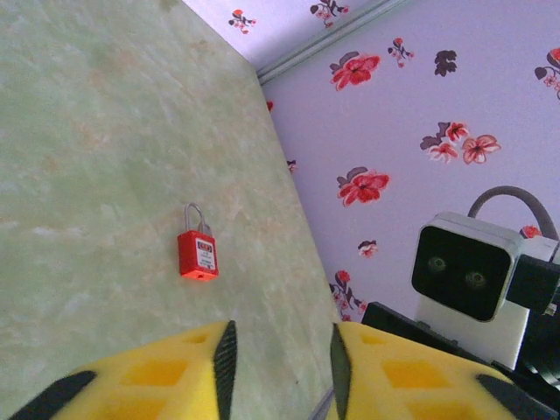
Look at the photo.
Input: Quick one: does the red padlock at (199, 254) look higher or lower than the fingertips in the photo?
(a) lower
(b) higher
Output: b
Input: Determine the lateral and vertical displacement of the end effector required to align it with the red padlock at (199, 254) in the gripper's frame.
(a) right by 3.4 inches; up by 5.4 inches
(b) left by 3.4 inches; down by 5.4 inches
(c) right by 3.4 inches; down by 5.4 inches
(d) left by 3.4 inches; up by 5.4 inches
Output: b
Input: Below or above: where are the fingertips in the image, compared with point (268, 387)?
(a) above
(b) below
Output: a
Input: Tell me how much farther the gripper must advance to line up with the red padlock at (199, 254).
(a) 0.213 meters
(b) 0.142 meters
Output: a
